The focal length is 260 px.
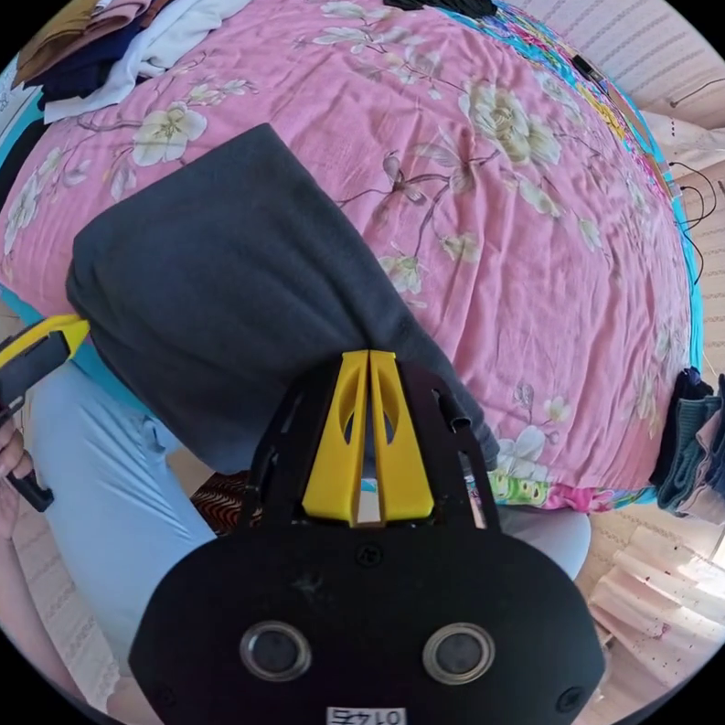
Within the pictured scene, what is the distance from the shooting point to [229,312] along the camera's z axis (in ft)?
0.485

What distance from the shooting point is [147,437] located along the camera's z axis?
0.805 feet

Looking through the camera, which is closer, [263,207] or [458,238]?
[263,207]

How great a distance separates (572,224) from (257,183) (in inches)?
13.39

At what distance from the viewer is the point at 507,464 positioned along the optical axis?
0.227 meters

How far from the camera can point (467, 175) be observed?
0.200 metres

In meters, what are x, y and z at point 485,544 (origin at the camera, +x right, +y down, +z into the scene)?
(0.027, 0.041, 0.045)

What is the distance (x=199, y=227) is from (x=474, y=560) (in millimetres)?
214

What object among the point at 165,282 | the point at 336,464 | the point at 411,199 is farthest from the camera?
the point at 411,199

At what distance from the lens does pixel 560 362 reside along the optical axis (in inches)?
8.53

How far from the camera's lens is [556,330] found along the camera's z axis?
216 mm

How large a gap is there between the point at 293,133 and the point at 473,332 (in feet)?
0.794

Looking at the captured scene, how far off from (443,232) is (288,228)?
0.434ft

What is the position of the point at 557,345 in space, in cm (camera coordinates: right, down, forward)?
(19.7, -1.6, 21.6)

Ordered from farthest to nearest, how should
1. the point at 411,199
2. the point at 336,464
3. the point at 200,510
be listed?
1. the point at 200,510
2. the point at 411,199
3. the point at 336,464

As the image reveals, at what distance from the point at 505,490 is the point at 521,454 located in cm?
4.9

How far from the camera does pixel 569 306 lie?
8.60 inches

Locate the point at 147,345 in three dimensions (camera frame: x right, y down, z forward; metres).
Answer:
(-0.147, -0.010, 0.140)

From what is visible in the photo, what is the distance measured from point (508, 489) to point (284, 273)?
0.981 feet

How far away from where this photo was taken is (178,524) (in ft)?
0.662

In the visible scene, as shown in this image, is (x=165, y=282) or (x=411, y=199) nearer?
(x=165, y=282)

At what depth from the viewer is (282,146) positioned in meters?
0.154
